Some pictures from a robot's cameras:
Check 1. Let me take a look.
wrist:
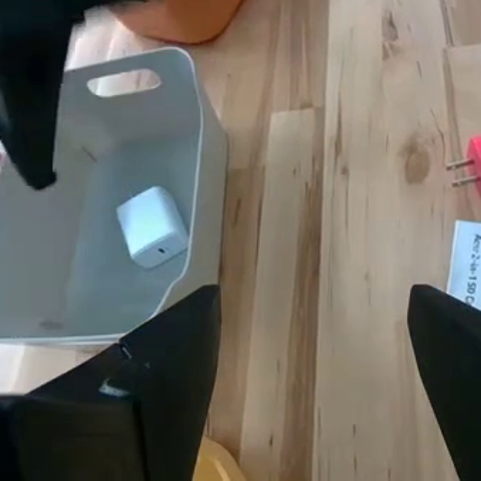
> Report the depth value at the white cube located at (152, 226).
32.5 centimeters
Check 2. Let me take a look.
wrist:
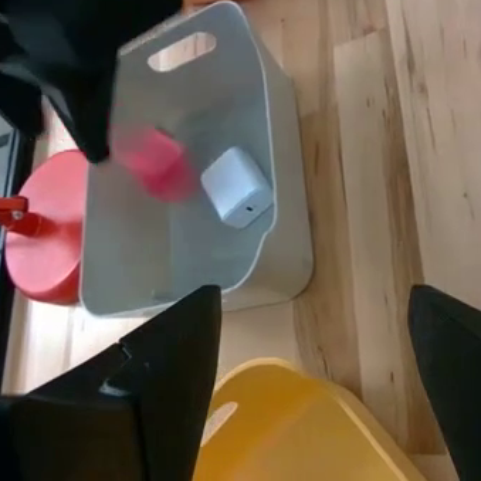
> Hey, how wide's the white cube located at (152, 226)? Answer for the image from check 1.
4.2 centimeters
